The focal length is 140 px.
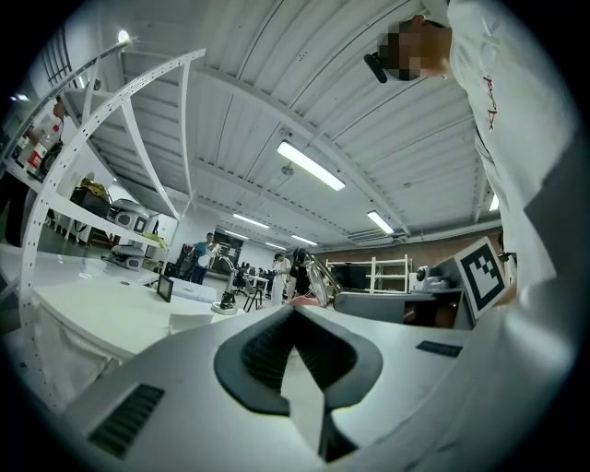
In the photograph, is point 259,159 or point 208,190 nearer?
point 259,159

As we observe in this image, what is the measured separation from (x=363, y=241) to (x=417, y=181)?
2794mm

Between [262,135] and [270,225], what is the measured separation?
3.317 m

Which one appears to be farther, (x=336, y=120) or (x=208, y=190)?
(x=208, y=190)

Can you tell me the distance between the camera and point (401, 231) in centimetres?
362.2

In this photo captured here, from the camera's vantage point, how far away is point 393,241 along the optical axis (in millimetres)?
4020

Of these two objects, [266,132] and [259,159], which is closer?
[266,132]

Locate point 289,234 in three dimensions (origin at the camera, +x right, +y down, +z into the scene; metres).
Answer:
(-0.184, 0.034, 5.149)

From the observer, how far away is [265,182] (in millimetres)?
3004

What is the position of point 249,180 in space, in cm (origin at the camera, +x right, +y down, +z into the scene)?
(-101.6, -122.2, 298.5)

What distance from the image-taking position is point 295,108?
1384mm

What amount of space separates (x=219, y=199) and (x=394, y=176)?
463.4 centimetres

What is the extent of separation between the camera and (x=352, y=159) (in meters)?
1.972

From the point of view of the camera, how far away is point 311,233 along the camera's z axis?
541.0 centimetres

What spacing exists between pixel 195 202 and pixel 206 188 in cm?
91.1

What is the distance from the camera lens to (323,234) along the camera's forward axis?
532.8 centimetres

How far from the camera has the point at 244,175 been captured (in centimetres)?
286.1
